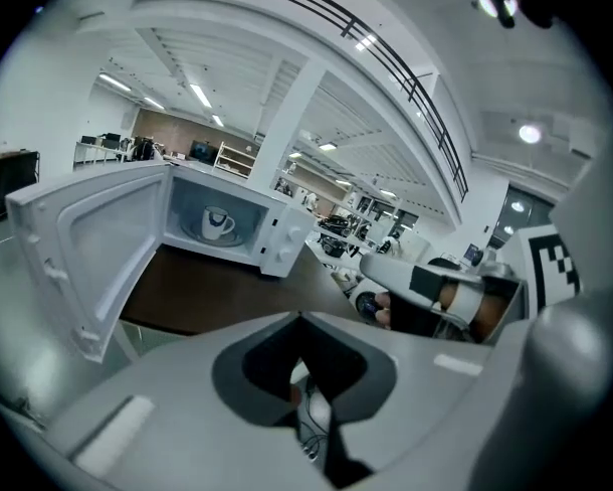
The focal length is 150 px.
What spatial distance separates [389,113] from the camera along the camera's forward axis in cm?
130.9

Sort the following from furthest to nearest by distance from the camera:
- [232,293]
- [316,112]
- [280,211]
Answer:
[316,112] > [280,211] > [232,293]

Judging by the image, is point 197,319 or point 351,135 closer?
point 197,319

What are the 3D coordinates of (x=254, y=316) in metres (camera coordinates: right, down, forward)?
(-0.120, 0.167, 0.326)

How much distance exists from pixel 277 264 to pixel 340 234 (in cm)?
168.8

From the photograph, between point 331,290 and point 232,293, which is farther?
point 331,290

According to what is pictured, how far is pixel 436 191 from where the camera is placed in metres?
2.355

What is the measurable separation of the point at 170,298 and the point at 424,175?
10.541 ft

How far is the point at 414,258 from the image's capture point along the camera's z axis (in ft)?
13.321

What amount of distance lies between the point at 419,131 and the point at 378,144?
0.701m

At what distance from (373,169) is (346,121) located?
1883 millimetres

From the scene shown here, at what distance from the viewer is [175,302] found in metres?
0.240

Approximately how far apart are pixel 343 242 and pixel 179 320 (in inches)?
92.01

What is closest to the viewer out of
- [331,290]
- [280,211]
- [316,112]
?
[280,211]

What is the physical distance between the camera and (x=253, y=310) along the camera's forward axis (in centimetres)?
34.0

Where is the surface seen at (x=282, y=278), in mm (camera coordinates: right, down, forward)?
(-81, 114, 515)

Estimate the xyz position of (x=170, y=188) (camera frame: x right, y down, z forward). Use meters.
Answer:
(-0.332, -0.140, 0.281)

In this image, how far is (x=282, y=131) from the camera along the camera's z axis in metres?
1.125

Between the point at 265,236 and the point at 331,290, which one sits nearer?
the point at 265,236

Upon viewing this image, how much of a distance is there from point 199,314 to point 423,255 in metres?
5.405

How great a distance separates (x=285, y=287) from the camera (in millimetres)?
482

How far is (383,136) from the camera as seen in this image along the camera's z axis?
75.01 inches

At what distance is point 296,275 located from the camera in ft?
1.913
